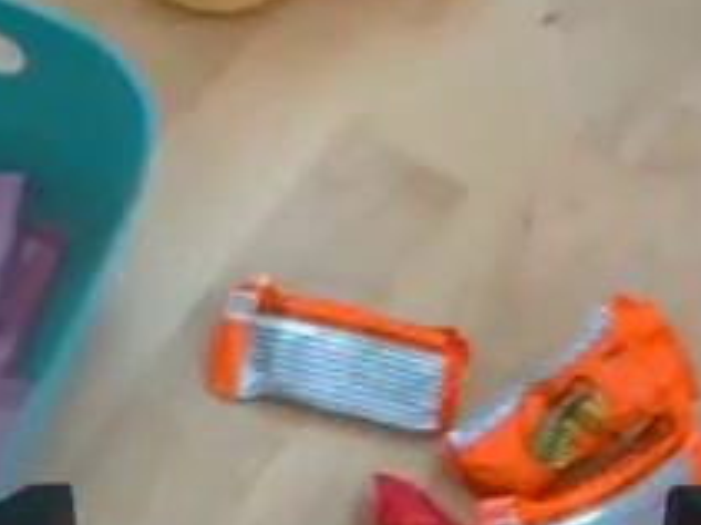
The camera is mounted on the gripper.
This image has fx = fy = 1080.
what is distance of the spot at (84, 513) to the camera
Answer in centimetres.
From the lens, the spot at (84, 513) is about 29.6 centimetres away.
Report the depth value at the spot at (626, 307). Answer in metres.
In this image, the depth of the spot at (626, 307) is roughly 0.329 metres.
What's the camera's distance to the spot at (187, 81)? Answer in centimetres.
Relative to the camera, the spot at (187, 81) sits at a depth of 38.4 centimetres.
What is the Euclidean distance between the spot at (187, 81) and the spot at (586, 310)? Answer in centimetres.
Between the spot at (187, 81) and the spot at (586, 310), the distance is 16.0 centimetres.
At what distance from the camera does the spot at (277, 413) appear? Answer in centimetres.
In camera coordinates, the spot at (277, 413) has a depth of 32.5 centimetres.
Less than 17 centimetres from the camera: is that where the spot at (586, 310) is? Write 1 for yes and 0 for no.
0
